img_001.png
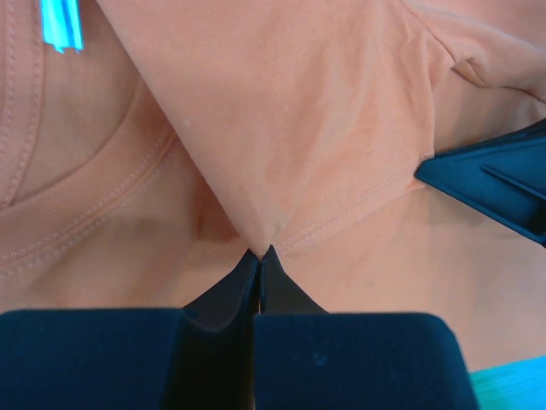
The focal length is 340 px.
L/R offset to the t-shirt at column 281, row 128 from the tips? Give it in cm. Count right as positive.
1
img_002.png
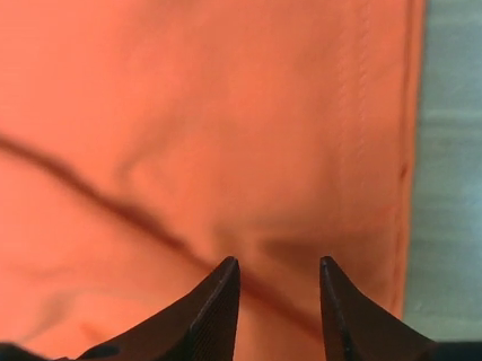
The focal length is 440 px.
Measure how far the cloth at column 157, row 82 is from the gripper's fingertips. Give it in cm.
8
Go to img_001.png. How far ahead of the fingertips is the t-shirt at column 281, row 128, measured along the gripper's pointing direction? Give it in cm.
5
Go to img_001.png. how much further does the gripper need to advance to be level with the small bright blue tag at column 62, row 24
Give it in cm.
4
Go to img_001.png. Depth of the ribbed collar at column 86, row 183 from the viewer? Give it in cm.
14
